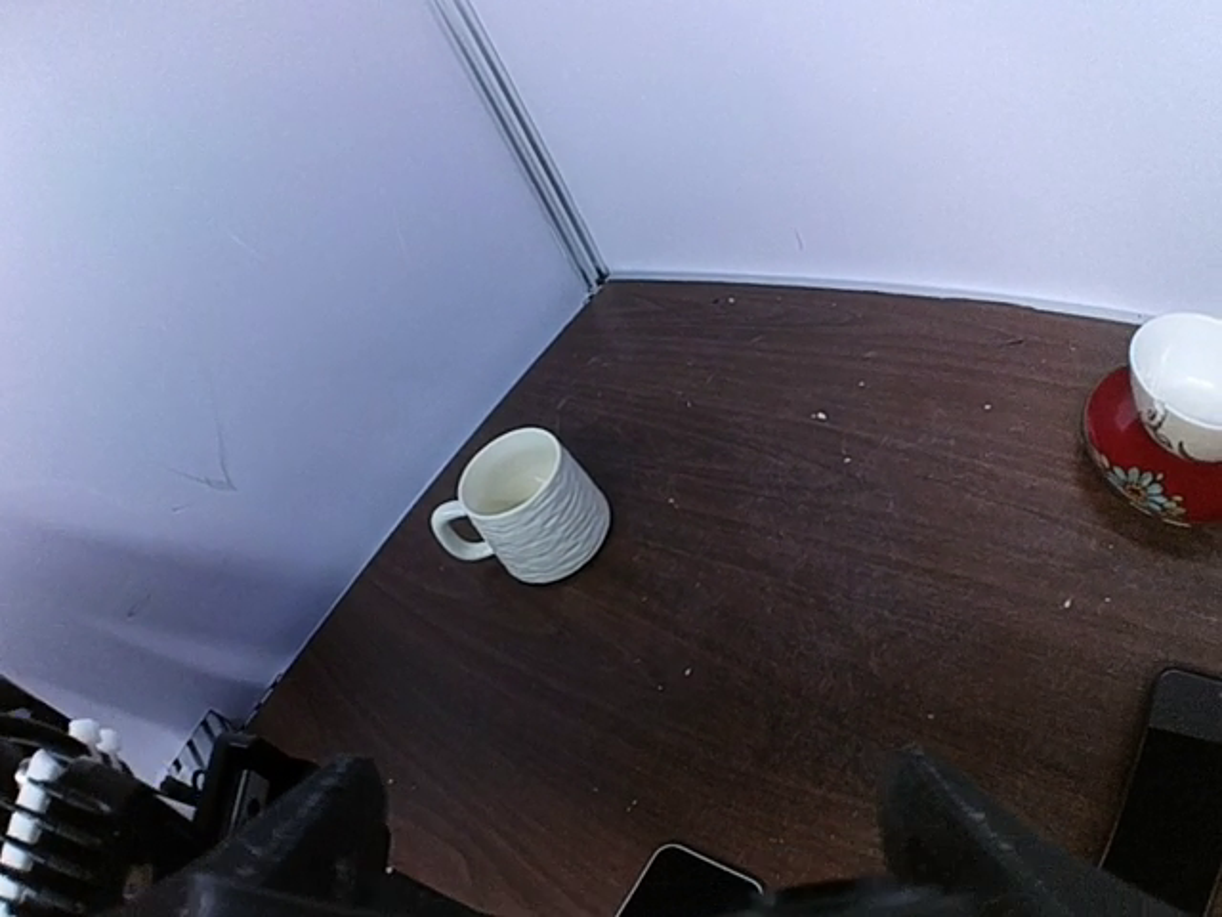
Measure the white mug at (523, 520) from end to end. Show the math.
Physical size ≈ 12.1 cm
Edge pixels: (472, 460), (570, 574)
Size in pixels = √((570 − 472)² + (574 − 460)²) = 150 px
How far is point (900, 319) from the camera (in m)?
0.558
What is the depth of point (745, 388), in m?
0.578
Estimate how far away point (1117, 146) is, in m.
0.365
